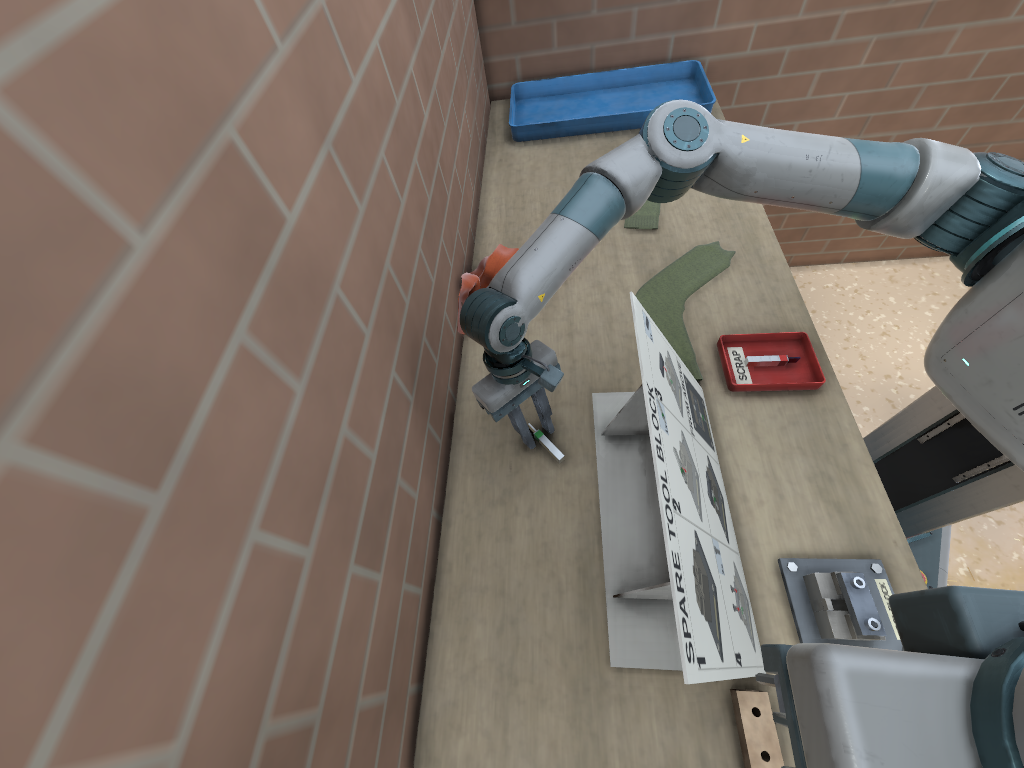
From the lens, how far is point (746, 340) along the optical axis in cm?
79.1

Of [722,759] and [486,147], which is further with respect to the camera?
[486,147]

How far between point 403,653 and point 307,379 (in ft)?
1.274

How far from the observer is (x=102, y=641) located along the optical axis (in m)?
0.196

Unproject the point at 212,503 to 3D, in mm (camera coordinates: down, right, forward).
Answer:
(73, -183, 259)

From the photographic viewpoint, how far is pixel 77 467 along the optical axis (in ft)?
0.618

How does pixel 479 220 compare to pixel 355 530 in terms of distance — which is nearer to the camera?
pixel 355 530

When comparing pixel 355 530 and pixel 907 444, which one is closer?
pixel 355 530

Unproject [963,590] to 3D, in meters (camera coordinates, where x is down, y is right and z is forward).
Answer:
(0.067, 0.147, 0.138)

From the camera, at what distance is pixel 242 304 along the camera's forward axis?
0.289 metres

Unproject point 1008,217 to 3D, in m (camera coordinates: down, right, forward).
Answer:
(-0.212, 0.632, 0.540)

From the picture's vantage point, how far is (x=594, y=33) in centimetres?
124.5

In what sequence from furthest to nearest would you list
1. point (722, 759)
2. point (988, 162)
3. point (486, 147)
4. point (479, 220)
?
point (486, 147)
point (479, 220)
point (988, 162)
point (722, 759)

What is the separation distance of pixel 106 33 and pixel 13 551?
241mm

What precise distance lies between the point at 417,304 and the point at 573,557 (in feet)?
1.470

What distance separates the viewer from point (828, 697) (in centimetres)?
12.4

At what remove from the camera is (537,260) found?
0.524m

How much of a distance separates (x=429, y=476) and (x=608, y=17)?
54.12 inches

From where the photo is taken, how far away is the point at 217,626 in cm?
25.9

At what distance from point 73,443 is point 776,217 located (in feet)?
7.042

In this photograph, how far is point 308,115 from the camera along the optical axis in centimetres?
37.4

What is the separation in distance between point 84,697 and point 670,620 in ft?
1.952

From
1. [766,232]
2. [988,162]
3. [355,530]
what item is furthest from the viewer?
[766,232]
